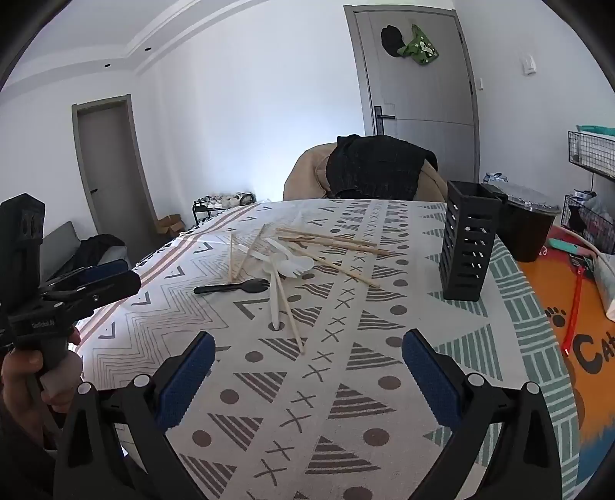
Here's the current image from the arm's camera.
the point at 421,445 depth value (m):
0.11
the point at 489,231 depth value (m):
0.18
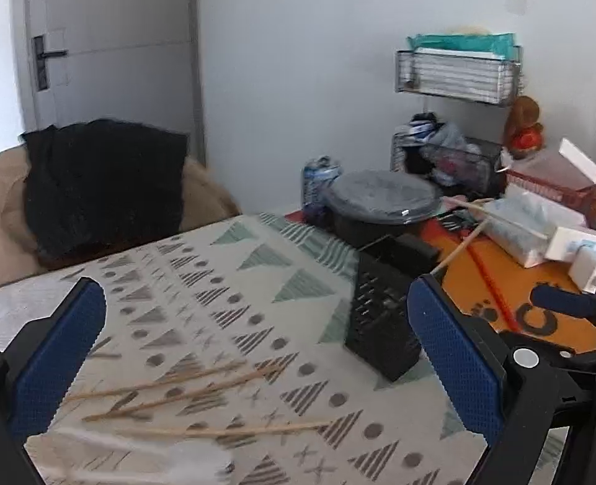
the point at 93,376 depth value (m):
0.33
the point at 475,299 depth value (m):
0.48
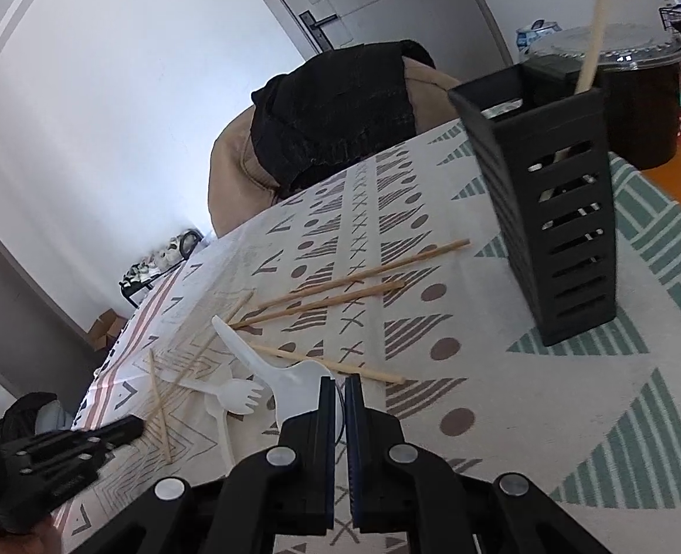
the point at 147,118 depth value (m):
1.57
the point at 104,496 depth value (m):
0.25
